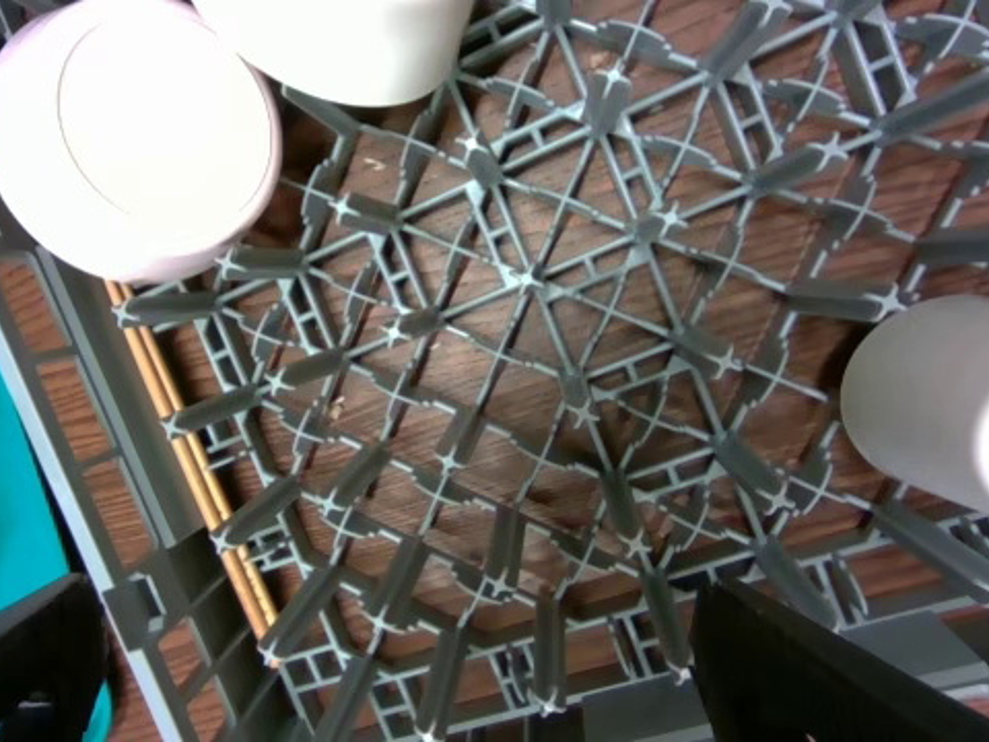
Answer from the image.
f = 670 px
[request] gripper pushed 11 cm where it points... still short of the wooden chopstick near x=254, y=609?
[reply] yes
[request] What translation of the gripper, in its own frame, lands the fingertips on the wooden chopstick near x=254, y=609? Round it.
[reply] left 3 in, down 7 in and forward 8 in
